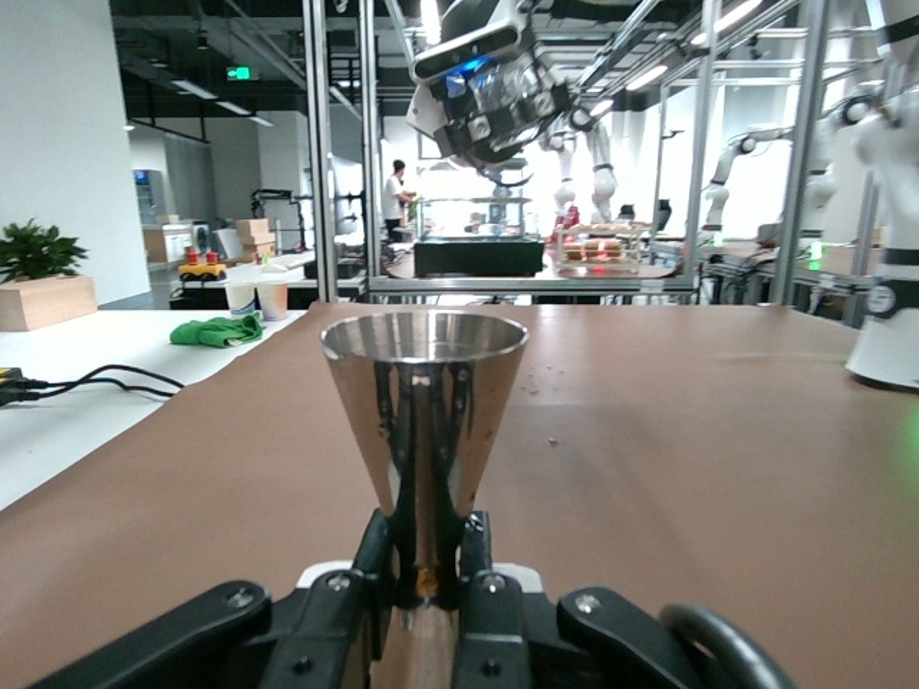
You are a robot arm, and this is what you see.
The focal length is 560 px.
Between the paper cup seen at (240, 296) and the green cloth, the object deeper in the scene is the paper cup.
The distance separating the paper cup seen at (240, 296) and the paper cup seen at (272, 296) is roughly 8 centimetres.
